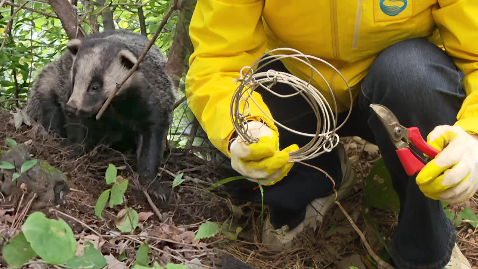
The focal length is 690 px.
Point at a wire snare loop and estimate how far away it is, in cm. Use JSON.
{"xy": [302, 89], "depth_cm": 112.6}
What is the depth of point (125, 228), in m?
1.17
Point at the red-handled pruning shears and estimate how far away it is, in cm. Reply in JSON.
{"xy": [405, 141], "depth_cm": 110.4}
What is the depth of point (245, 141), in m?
1.11
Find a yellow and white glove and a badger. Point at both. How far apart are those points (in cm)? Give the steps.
Yellow and white glove: pixel (261, 155), depth ~ 110.8 cm
Badger: pixel (90, 90), depth ~ 157.7 cm
Difference across the image ~ 40.0 cm
Depth difference = 157.7 - 110.8 = 46.9 cm
Straight-line distance = sqrt(difference across the image**2 + depth difference**2) = sqrt(40.0**2 + 46.9**2) = 61.6 cm
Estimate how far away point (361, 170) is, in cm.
166.8
